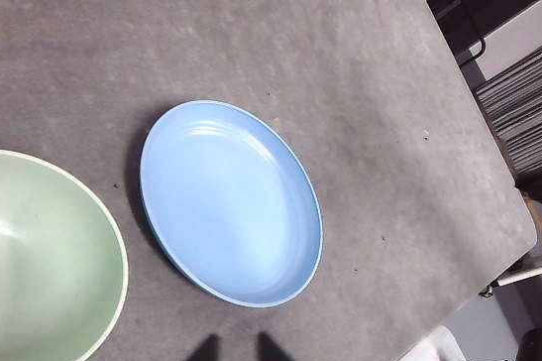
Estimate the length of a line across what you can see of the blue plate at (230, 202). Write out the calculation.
Real size ≈ 19.5 cm
Edges: (181, 105), (280, 303)
Size in the image = √((280 − 181)² + (303 − 105)²) = 221 px
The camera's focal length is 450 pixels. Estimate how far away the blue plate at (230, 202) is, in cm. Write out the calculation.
Depth = focal length × real size / size in the image = 450 × 19.5 / 221 = 39.7 cm
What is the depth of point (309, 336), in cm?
43.3
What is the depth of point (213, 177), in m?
0.420
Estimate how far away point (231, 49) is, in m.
0.509
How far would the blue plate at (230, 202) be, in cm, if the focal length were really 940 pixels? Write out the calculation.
Depth = focal length × real size / size in the image = 940 × 19.5 / 221 = 82.9 cm
